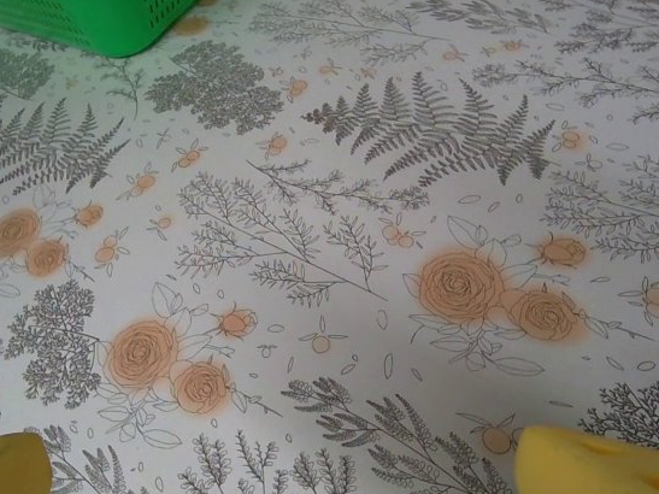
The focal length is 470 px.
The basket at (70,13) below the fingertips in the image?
no
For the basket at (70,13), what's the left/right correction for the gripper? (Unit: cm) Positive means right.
-16.2
